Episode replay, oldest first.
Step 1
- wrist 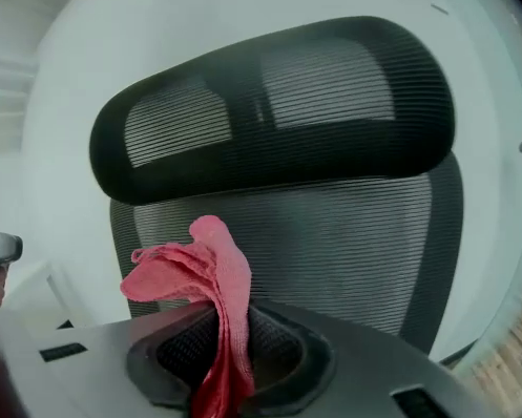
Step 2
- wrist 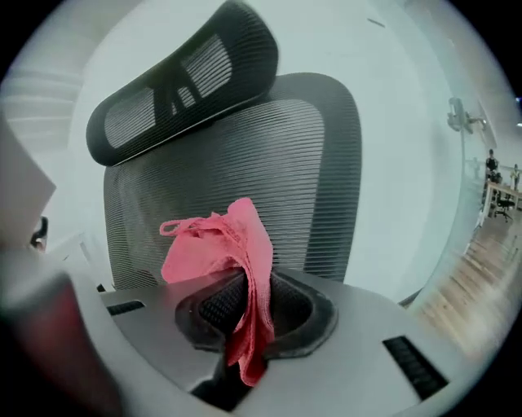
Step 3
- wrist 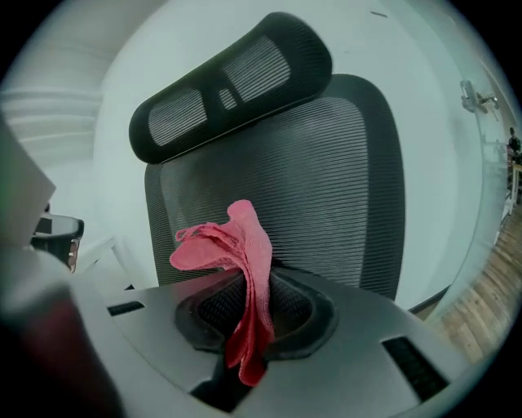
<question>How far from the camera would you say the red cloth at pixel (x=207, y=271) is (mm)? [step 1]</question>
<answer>89 mm</answer>
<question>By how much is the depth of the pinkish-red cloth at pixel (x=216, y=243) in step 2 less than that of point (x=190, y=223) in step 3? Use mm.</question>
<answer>114 mm</answer>
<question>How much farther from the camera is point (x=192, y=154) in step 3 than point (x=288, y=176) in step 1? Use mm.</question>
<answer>50 mm</answer>
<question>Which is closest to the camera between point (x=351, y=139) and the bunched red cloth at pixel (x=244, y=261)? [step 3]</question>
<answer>the bunched red cloth at pixel (x=244, y=261)</answer>
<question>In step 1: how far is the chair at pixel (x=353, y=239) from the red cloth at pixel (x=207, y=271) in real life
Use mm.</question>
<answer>147 mm</answer>
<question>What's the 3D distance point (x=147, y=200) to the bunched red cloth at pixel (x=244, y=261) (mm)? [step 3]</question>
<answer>332 mm</answer>
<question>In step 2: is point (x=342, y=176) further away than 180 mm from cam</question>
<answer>no</answer>
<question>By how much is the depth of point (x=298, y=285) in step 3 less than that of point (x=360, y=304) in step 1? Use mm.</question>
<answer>80 mm</answer>
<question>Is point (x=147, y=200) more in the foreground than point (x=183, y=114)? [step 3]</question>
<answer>no</answer>
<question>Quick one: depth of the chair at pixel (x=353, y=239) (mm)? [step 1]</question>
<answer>157 mm</answer>
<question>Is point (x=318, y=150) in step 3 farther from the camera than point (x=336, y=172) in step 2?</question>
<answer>yes</answer>
